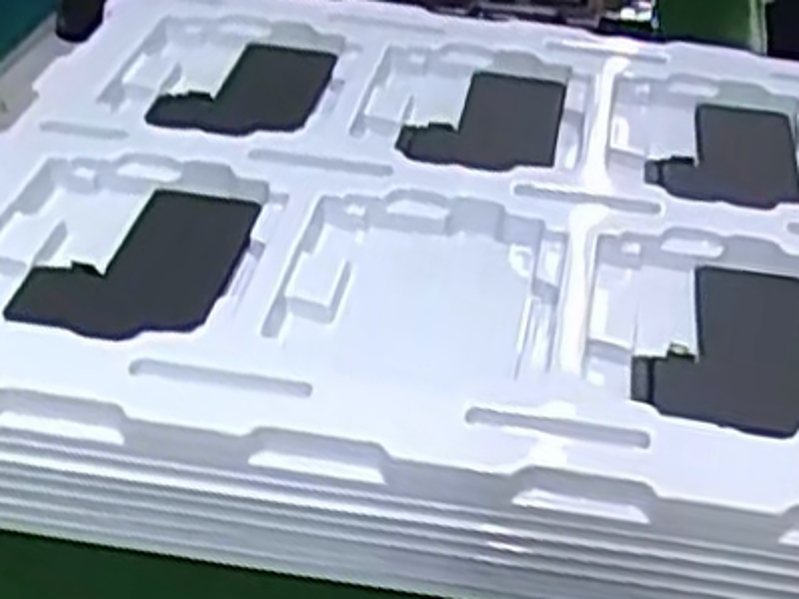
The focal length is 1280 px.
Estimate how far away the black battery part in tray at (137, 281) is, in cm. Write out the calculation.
Edge pixels: (46, 326), (251, 201)
Actual size ≈ 7.5 cm
Apparent size = √((251 - 46)² + (326 - 201)²) = 240 px
Depth = focal length · actual size / apparent size = 1280 · 7.5 / 240 = 40.0 cm
